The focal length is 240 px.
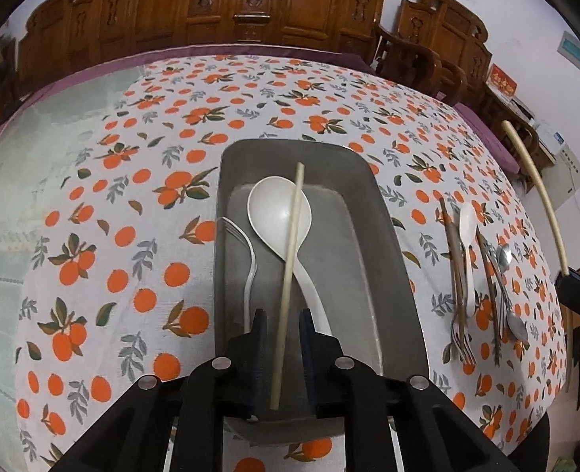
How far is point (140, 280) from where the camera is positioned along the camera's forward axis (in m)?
0.17

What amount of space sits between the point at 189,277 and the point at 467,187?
0.42m

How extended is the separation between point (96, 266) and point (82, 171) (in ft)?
0.48

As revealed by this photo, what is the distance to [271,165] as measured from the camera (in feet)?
0.67

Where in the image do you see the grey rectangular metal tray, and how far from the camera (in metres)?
(397, 299), 0.159 metres

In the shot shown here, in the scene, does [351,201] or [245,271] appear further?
[351,201]

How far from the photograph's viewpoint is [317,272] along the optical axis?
7.61 inches

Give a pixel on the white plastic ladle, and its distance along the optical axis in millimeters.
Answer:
[280, 220], 192 millimeters

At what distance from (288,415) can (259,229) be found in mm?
139

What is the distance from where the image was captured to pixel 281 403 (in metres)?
0.14

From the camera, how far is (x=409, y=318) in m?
0.14

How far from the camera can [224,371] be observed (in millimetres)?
71

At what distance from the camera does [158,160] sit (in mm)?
234

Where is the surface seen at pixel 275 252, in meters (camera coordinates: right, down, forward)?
(-0.011, 0.012, 0.185)

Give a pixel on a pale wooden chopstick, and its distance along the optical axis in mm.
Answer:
[291,259], 177 mm

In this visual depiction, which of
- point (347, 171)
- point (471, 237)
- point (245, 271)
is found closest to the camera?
point (245, 271)

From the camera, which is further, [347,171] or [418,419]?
[347,171]

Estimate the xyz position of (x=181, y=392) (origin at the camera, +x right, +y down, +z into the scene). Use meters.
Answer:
(-0.037, 0.052, 0.064)

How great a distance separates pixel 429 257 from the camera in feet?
0.75

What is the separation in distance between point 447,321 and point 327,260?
5.46 inches
